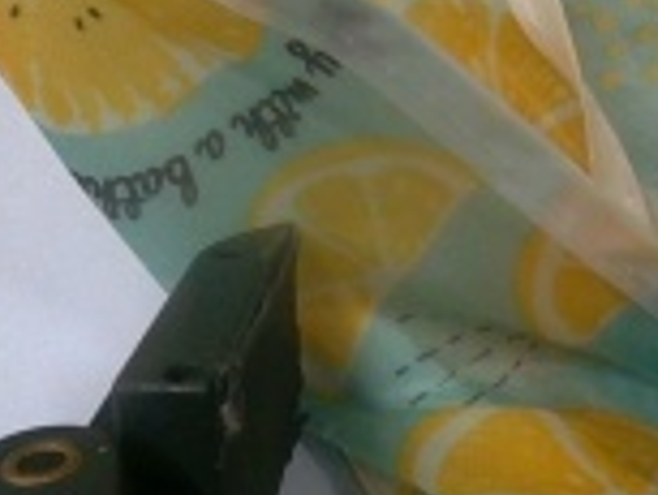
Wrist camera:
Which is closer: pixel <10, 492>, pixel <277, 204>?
pixel <10, 492>
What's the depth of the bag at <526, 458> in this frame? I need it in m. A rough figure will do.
0.08
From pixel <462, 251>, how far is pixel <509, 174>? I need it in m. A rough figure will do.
0.01
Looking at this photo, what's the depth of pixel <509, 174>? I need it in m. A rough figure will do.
0.09
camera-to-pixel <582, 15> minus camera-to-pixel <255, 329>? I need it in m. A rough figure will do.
0.03
